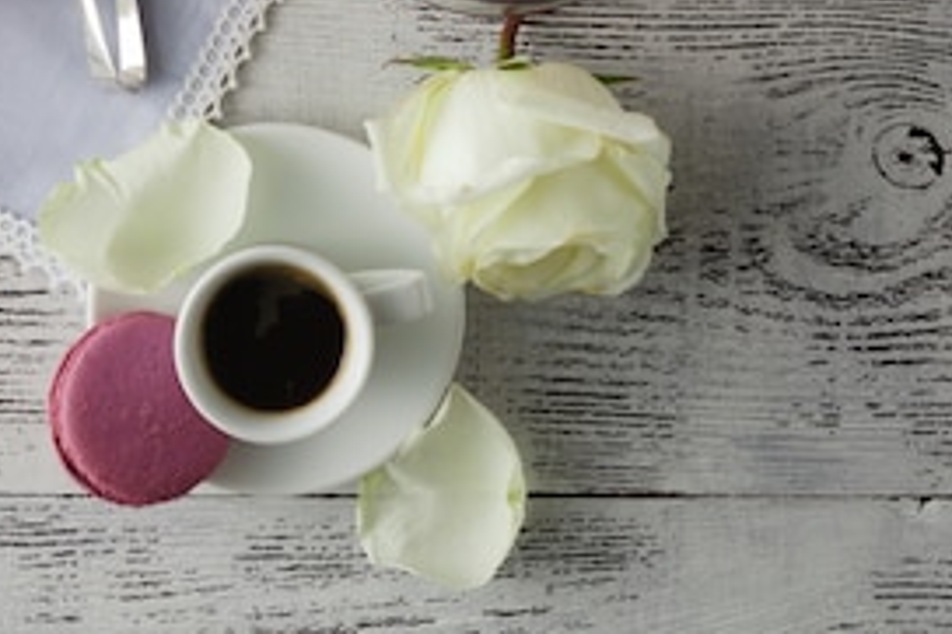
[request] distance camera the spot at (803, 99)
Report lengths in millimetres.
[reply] 942 mm
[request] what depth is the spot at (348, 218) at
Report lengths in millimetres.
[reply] 915 mm
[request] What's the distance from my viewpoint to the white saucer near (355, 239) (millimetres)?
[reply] 913 mm
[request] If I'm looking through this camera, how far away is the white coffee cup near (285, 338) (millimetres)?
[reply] 897 mm
